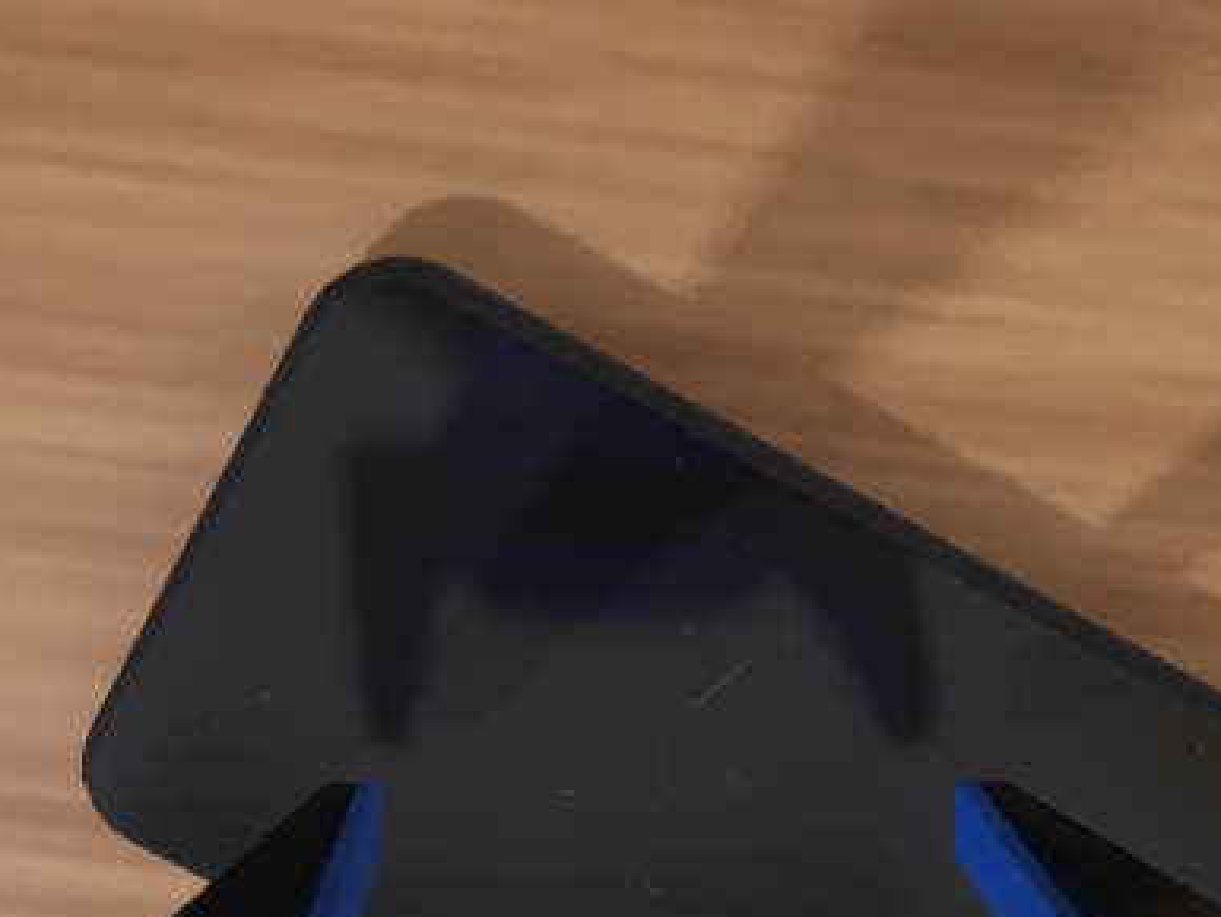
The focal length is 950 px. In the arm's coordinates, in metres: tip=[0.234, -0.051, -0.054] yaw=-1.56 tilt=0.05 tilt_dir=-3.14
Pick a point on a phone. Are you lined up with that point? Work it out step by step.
Phone: at (705, 728)
Spot straight below the gripper: (656, 762)
Error right in the image ≈ 0.005 m
Error up in the image ≈ 0.004 m
Image right, in the arm's axes = (cos(yaw), sin(yaw)) = (cos(-1.56), sin(-1.56)) = (0.011, -1.000)
Image up, in the arm's axes = (-sin(yaw), cos(yaw)) = (1.000, 0.011)
Move = error right × image right + error up × image up = 0.005 × (0.011, -1.000) + 0.004 × (1.000, 0.011) = (0.004, -0.005) m
New position = tip + move = (0.234, -0.051) + (0.004, -0.005) = (0.238, -0.056) m
Distance to move = √(0.004² + (-0.005)²) = 0.006 m
Lined up (within 0.02 m)? 0.006 < 0.02, so yes
